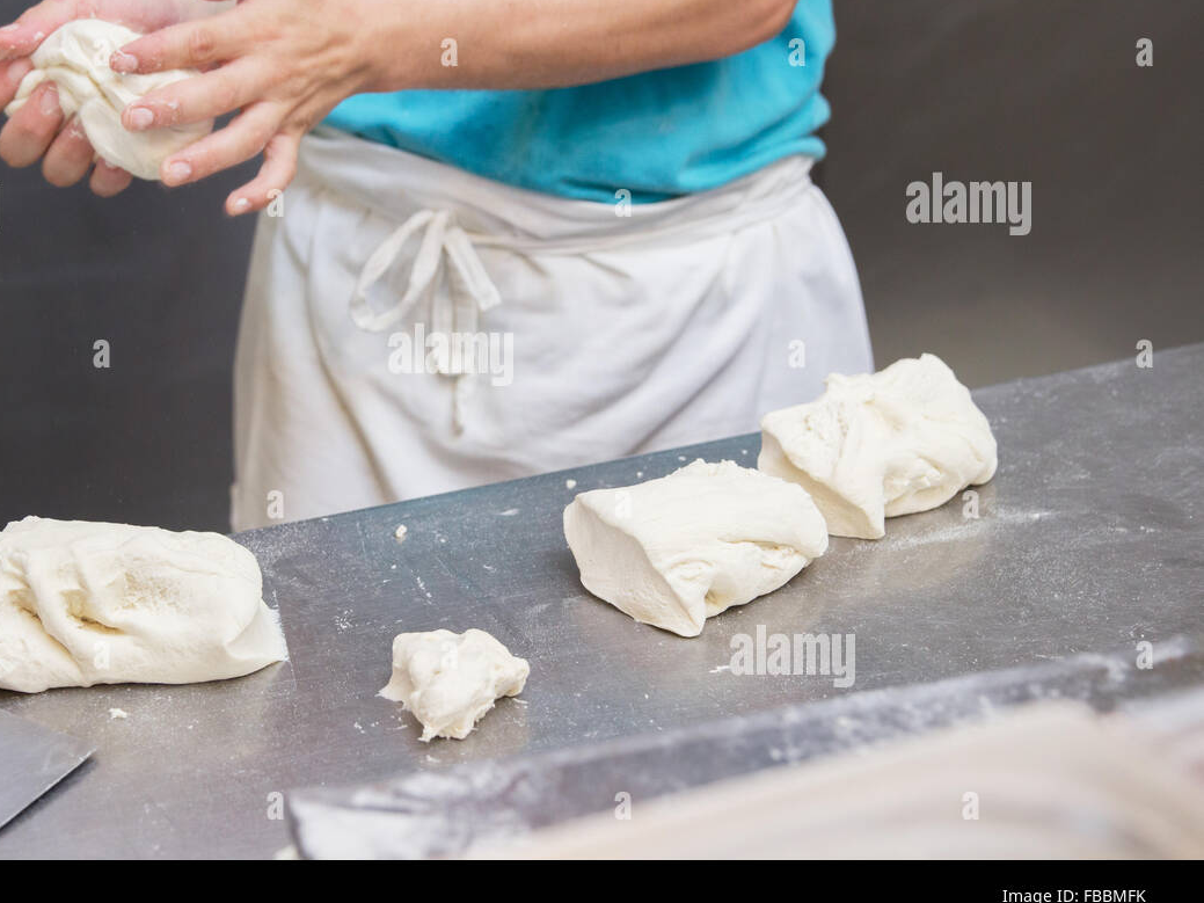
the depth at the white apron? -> Somewhere near 4.4 ft.
